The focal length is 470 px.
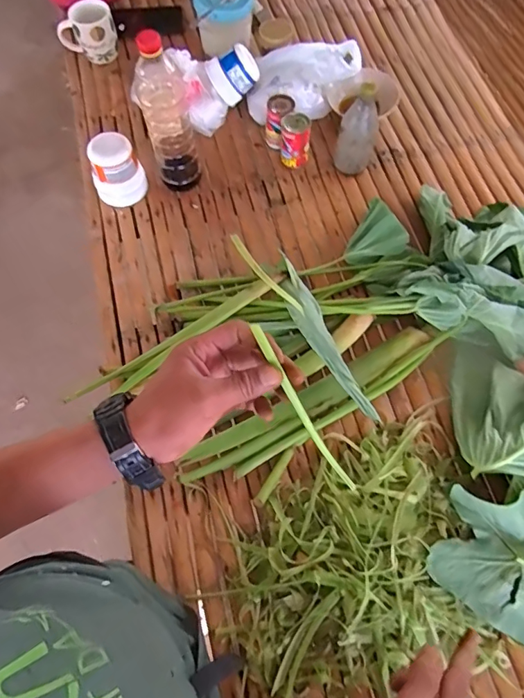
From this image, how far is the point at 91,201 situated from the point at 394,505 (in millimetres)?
751

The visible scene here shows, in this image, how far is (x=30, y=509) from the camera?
1.256 feet

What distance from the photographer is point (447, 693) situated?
384 mm

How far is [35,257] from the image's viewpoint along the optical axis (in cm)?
192.2

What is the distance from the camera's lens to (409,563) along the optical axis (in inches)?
24.24

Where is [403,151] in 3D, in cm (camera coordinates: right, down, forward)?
(27.5, -38.5, 91.8)

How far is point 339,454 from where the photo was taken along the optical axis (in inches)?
27.31

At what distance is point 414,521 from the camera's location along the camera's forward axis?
0.631m

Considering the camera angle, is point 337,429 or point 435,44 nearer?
point 337,429

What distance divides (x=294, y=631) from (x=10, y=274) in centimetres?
176.6

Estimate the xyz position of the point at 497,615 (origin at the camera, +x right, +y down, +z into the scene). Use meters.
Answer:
(0.300, 0.340, 0.601)

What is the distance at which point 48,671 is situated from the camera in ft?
0.894

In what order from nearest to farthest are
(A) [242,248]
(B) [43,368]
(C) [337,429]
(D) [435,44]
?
(C) [337,429] → (A) [242,248] → (D) [435,44] → (B) [43,368]

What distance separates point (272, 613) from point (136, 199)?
28.92 inches

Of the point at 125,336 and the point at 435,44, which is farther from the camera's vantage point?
the point at 435,44

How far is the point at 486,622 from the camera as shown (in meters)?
0.596

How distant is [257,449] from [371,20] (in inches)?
40.25

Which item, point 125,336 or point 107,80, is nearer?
point 125,336

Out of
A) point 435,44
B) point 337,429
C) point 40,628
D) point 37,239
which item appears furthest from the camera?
point 37,239

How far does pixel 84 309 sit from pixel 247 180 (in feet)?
3.621

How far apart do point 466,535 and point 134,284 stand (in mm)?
647

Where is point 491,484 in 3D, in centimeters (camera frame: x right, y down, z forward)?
(31.7, 18.7, 65.2)

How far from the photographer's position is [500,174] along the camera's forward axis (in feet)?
2.955
